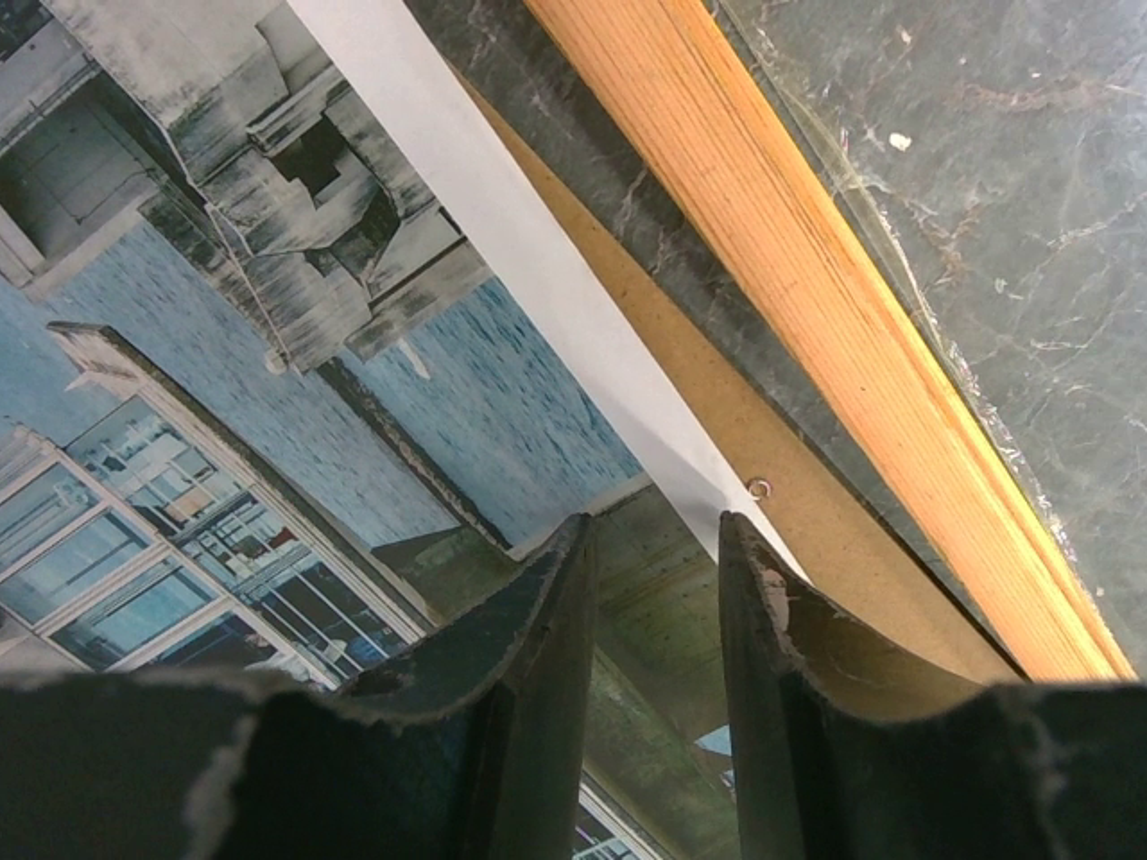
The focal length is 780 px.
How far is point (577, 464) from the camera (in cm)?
14.7
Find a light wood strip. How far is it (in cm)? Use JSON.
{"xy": [644, 45], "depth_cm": 10.6}
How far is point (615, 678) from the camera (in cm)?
17.1
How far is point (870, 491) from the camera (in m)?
0.158
